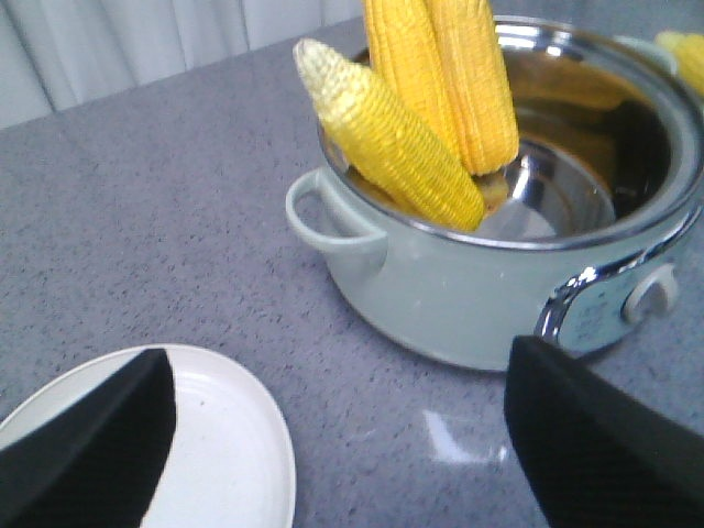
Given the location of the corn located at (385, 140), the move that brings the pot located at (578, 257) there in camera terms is 0.10 meters left, 0.06 meters up and 0.02 meters forward.
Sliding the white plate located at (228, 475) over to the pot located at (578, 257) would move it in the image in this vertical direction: up.
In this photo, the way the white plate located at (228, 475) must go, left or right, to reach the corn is right.
